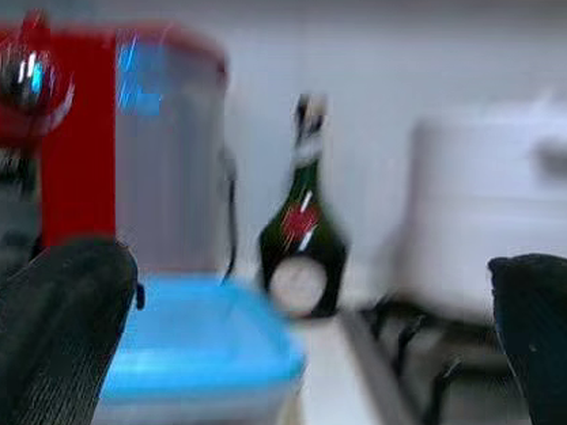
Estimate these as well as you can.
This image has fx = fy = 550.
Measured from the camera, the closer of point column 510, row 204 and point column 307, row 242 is point column 510, row 204.
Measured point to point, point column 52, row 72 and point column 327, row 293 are three hundred thirty-two millimetres apart.
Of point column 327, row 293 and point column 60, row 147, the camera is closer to point column 60, row 147.
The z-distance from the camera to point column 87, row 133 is four hundred forty millimetres.
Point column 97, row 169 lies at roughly four hundred forty-three millimetres from the camera.
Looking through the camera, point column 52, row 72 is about four hundred thirty millimetres away.
